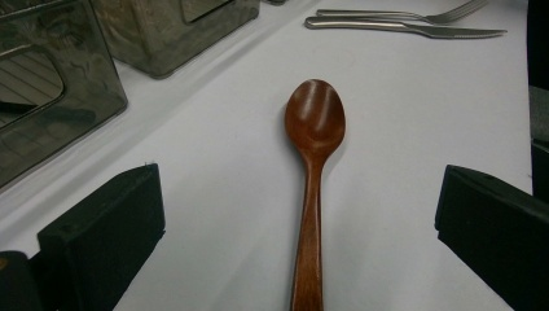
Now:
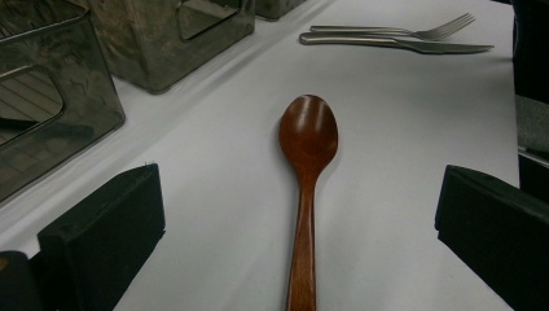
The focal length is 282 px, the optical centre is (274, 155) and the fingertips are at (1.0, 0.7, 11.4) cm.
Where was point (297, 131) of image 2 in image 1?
[303, 117]
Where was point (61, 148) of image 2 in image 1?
[63, 132]
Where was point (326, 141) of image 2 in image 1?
[332, 126]
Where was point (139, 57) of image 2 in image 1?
[141, 40]
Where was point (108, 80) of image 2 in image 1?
[109, 64]
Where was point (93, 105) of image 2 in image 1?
[95, 89]
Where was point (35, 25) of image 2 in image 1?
[32, 4]
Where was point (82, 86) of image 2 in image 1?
[82, 69]
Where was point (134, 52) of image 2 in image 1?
[135, 35]
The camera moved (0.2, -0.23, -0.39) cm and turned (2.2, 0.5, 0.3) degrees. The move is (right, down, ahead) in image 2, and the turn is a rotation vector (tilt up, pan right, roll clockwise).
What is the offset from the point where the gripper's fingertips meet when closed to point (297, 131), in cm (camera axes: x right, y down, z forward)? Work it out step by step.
In image 1: (303, 117)
Lens distortion: small
Corrected for the turn = (303, 117) rotated by (-2.2, -0.5, -0.3) degrees = (300, 128)
Shift in x = 300 - 297 = 3 px, too small to triangulate
Estimated depth ≈ 19.2 cm
Right of the camera = (x - centre x) · depth / focal length = (297 - 274) · 19.2 / 282 = 1.6 cm
Down from the camera = (y - centre y) · depth / focal length = (131 - 155) · 19.2 / 282 = -1.6 cm
Offset = (right, down, depth) - fingertips = (1.6, -1.6, 19.2) - (1.0, 0.7, 11.4) = (0.6, -2.3, 7.8) cm
Between the fingers? no
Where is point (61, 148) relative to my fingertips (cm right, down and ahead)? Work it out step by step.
In image 1: (63, 132)
Lens distortion: small
Corrected for the turn = (63, 132) rotated by (-2.2, -0.5, -0.3) degrees = (60, 144)
Shift in y = 144 - 148 = -4 px, too small to triangulate
Estimated depth ≈ 17.0 cm
Right of the camera ≈ -13.0 cm
Down from the camera ≈ -0.5 cm
Offset = (right, down, depth) - fingertips = (-13.0, -0.5, 17.0) - (1.0, 0.7, 11.4) = (-14.0, -1.2, 5.6) cm
Between the fingers? no
